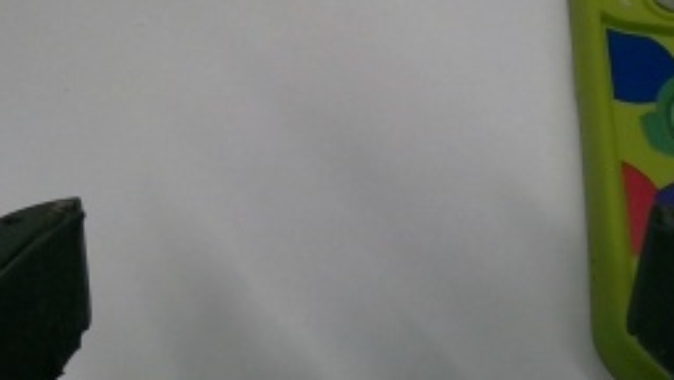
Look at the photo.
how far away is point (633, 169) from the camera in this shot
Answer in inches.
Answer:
6.1
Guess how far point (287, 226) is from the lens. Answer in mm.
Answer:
155
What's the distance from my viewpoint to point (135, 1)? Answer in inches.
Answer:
8.0
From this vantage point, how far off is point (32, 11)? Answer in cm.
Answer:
20.1
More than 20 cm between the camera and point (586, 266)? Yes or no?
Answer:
No.
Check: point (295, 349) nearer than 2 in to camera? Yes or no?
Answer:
No.
